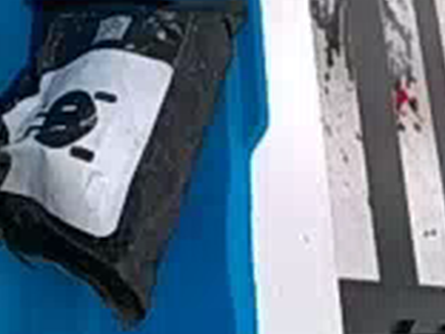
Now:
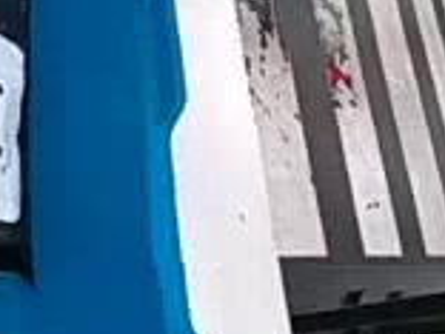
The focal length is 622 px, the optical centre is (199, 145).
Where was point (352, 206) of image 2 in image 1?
[409, 233]
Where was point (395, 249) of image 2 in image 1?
out of view
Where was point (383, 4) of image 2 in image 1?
out of view
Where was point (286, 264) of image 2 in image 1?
[342, 287]
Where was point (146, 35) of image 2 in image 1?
[234, 60]
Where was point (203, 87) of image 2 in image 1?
[283, 109]
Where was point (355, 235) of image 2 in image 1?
[410, 262]
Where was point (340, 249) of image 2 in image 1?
[394, 275]
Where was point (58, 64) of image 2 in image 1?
hidden
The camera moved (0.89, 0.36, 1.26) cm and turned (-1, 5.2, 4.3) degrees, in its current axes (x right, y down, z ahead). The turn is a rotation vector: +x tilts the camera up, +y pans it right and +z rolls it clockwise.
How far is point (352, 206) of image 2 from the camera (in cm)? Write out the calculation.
Same point in image 1: (409, 233)
Lens distortion: small
With the camera's turn undone = (409, 233) rotated by (1, -5.2, -4.3) degrees = (353, 206)
Parallax in x = 353 − 352 = 1 px, too small to triangulate
Depth ≈ 243.7 cm
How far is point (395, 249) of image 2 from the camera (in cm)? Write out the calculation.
Same point in image 1: out of view, so can't triangulate
Depth ≈ 268.0 cm
